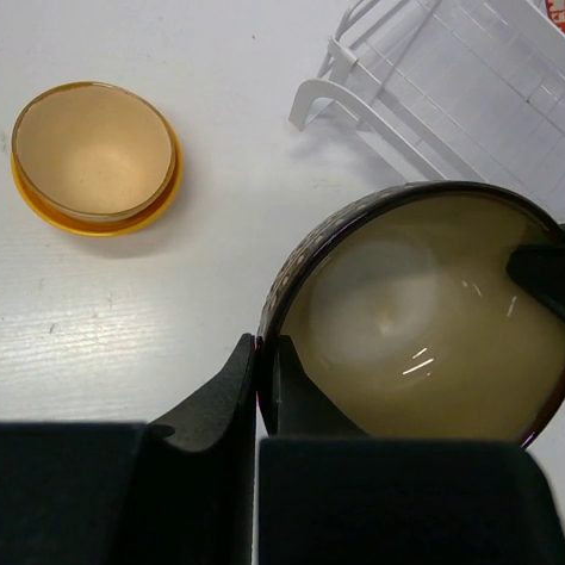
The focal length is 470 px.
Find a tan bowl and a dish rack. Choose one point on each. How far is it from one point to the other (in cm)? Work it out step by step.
Tan bowl: pixel (97, 161), depth ≈ 39.2 cm
Dish rack: pixel (469, 89), depth ≈ 51.4 cm
Difference across the image ≈ 38.0 cm
Depth difference = 51.4 − 39.2 = 12.2 cm
Distance = √(difference across the image² + depth difference²) = √(38.0² + 12.2²) = 39.9 cm
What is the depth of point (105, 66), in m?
0.432
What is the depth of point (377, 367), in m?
0.190
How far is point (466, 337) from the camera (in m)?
0.184
